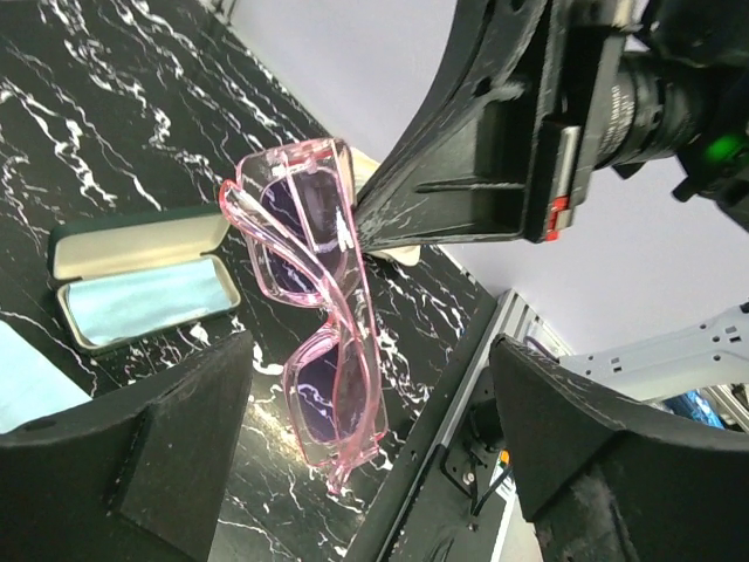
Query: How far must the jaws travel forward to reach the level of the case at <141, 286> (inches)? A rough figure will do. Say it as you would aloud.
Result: eight inches
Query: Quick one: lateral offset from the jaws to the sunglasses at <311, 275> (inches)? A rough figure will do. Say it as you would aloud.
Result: one inch left
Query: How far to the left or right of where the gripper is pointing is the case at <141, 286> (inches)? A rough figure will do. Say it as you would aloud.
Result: nine inches left
